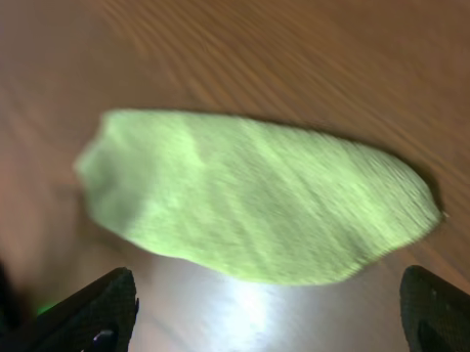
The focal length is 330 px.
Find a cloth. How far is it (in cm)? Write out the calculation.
Pixel: (276, 203)
Edge pixels: (241, 279), (271, 124)
Size in the image = √((271 − 241)² + (279 − 124)²) = 158 px
True size ≈ 13.9 cm
Distance = focal length × true size / size in the image = 330 × 13.9 / 158 = 29.0 cm
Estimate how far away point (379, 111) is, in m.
0.262
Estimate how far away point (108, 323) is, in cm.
8.0
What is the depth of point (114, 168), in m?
0.392
